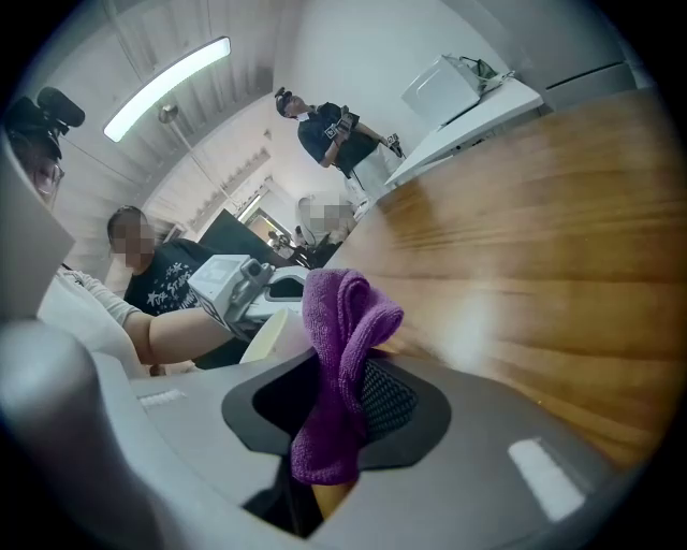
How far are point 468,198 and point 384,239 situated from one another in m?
0.167

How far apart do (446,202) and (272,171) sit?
471.5 centimetres

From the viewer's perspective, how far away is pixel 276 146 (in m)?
2.608

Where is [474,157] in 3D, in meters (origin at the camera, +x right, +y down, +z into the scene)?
(0.261, -0.226, 0.225)

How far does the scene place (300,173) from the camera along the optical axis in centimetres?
295.0

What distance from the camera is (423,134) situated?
1136mm

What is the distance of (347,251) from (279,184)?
4.666 m

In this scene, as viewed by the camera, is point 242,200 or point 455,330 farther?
point 242,200

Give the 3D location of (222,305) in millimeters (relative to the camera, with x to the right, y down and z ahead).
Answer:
(-144, 41, 165)

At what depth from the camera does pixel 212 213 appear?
2702mm

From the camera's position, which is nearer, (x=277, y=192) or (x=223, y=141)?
(x=223, y=141)

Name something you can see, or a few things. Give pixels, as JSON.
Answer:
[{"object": "cloth", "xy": [335, 365]}]

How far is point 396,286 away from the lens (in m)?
0.188

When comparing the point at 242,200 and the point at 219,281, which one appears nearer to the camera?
the point at 219,281

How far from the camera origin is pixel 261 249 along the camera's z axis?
1.637m

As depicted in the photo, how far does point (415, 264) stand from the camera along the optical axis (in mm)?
186

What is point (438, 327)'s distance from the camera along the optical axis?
4.46 inches

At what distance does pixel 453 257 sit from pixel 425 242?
0.060m
